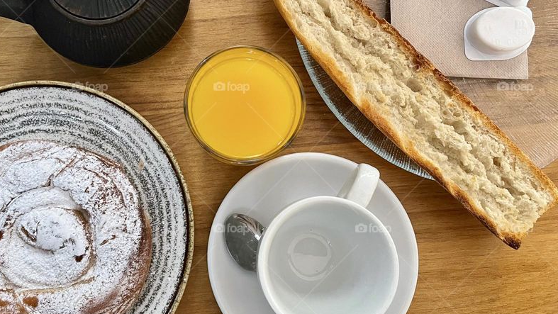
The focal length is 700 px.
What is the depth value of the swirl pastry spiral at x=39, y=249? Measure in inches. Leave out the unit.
18.8
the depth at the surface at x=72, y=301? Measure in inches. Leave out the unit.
18.7
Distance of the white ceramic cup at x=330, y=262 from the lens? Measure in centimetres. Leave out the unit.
51.2
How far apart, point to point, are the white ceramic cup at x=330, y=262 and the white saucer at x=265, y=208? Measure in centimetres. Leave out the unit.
6.4
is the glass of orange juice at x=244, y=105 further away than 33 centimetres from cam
yes
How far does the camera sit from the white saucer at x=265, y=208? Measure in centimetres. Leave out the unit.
53.4
